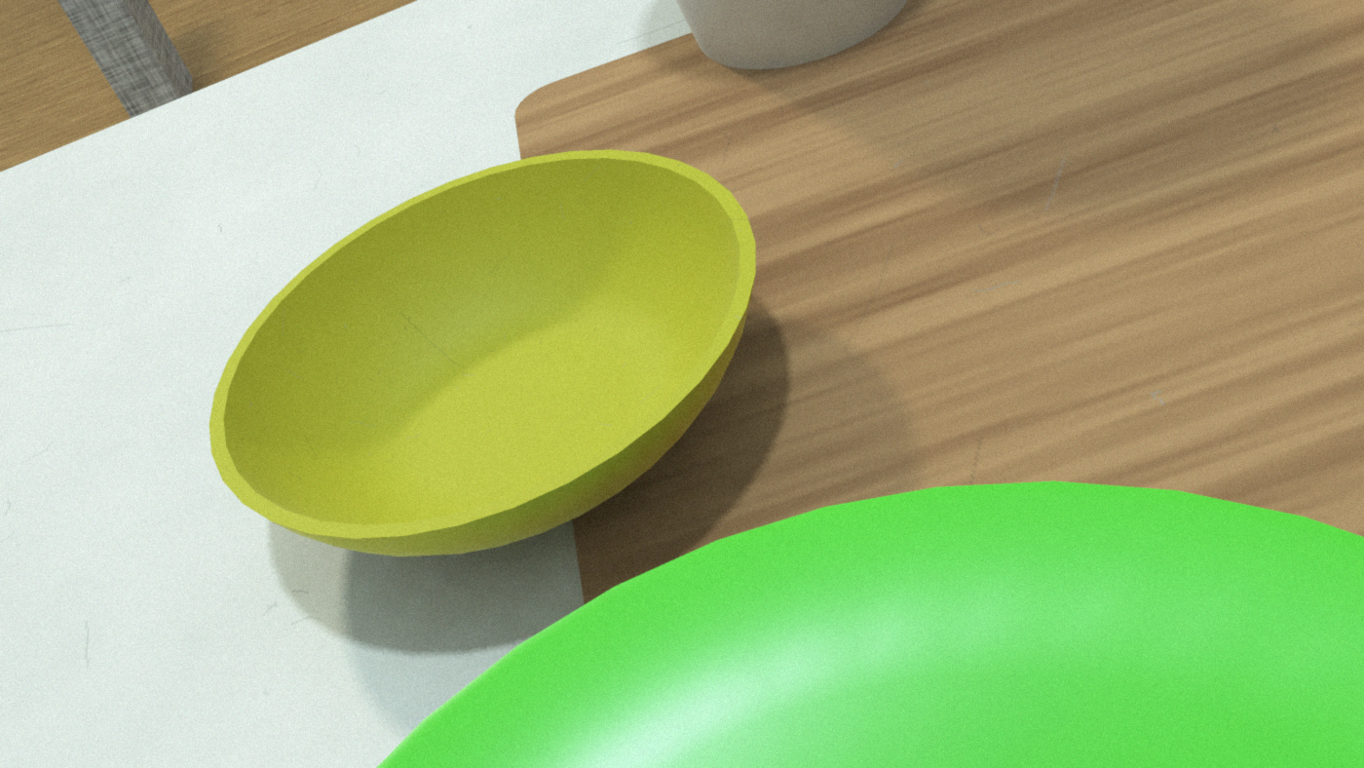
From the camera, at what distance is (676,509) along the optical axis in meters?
0.273

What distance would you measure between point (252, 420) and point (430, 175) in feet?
0.401

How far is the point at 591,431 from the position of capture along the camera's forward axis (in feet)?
0.951

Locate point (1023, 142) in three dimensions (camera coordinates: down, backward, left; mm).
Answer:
(-52, -325, -74)

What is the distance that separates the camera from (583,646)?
22.9 centimetres

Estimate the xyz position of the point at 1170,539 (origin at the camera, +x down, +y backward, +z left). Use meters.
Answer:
(0.022, -0.212, -0.069)

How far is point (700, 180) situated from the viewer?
0.297 metres

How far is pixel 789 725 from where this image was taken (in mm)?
219

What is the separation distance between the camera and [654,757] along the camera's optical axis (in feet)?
0.720

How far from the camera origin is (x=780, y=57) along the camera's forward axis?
0.378m

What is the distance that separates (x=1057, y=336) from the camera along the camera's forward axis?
0.277 metres

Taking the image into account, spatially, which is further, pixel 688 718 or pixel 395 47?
pixel 395 47

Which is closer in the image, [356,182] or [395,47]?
[356,182]

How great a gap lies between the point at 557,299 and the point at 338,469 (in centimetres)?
6.0

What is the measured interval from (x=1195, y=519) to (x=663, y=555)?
0.307ft

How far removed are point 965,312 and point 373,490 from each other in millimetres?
120

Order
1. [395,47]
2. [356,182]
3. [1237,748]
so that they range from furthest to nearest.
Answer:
[395,47], [356,182], [1237,748]

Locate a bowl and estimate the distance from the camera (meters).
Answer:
(488, 355), 0.319 meters
